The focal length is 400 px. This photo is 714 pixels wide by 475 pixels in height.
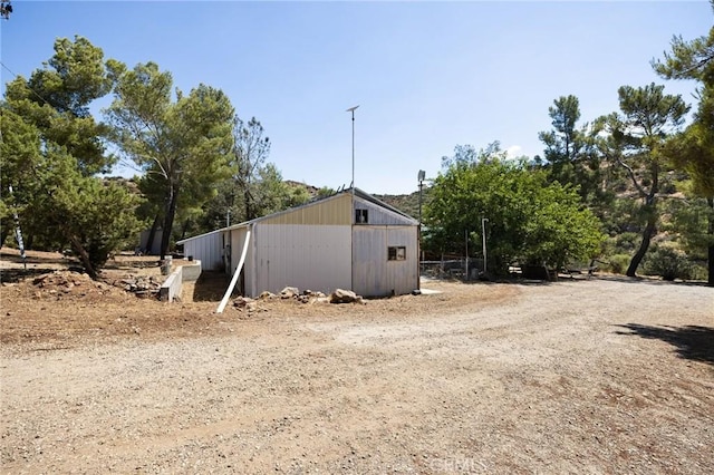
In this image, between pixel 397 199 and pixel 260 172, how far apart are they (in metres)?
32.3

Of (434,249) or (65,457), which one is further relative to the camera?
(434,249)

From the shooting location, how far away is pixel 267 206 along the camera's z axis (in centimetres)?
3069

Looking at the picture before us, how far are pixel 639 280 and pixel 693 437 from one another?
22.9 metres

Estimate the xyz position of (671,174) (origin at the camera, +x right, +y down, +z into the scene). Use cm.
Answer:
(2099, -421, 2692)

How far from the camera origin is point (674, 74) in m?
9.37

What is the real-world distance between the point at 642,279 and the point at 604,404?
2362cm

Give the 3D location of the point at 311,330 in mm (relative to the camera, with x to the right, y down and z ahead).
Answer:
(-910, 1875, 8109)

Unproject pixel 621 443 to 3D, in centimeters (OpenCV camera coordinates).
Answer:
(251, 195, 382)

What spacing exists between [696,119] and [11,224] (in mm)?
18706

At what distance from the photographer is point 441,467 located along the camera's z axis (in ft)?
10.9

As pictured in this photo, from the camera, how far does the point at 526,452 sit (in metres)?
3.60

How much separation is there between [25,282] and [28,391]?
24.8 ft

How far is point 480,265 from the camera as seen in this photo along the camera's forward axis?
67.9 feet

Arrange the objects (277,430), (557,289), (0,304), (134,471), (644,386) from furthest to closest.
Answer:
(557,289) → (0,304) → (644,386) → (277,430) → (134,471)

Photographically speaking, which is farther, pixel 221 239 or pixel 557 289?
pixel 221 239

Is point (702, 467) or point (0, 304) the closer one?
point (702, 467)

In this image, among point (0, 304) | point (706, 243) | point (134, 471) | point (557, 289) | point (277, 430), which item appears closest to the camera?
point (134, 471)

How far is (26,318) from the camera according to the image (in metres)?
7.71

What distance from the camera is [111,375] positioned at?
513cm

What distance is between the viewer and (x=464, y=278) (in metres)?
19.7

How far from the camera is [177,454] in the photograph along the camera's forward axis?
3361 millimetres

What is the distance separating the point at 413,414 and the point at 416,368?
156 centimetres
